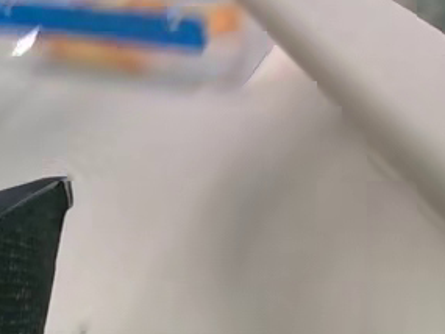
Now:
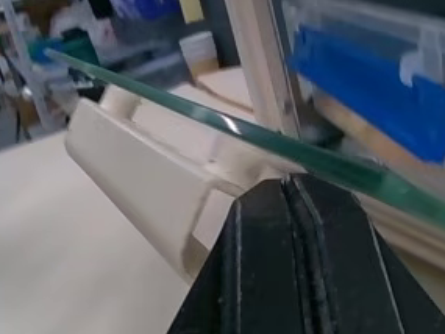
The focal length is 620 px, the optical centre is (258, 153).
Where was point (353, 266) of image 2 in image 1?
on the gripper
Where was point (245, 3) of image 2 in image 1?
out of view
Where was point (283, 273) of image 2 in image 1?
on the gripper
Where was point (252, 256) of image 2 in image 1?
on the gripper
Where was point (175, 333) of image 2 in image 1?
on the gripper
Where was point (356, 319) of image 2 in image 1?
on the gripper
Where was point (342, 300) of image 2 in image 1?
on the gripper
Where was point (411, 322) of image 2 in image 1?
on the gripper
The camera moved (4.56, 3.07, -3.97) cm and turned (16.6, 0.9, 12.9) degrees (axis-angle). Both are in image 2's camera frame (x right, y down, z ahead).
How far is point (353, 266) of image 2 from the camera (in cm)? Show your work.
Same point in image 1: it moves with the camera, so can't triangulate
Estimated depth ≈ 6.9 cm
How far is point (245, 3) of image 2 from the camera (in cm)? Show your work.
Same point in image 1: out of view, so can't triangulate
Estimated depth ≈ 33.0 cm
